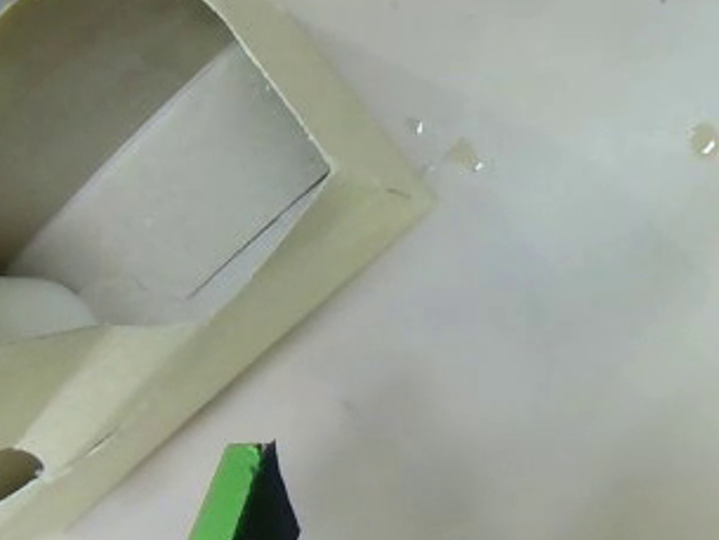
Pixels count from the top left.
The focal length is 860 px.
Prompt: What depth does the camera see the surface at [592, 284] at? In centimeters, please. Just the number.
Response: 23.1

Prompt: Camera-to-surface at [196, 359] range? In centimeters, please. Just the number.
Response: 21.7

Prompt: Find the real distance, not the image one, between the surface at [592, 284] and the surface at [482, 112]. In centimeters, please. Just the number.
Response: 5.9

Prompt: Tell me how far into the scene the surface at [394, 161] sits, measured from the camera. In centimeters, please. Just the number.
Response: 23.9

